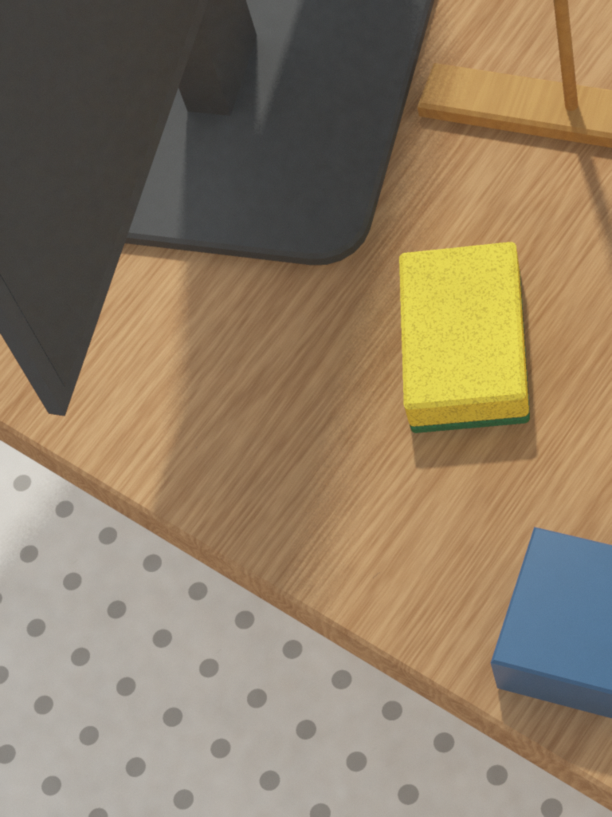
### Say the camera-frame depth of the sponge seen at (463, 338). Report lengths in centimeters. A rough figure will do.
~95 cm.

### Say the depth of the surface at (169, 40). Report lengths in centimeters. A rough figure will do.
~93 cm.

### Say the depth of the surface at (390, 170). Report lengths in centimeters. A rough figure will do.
~104 cm.

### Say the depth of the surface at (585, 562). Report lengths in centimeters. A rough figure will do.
~87 cm.

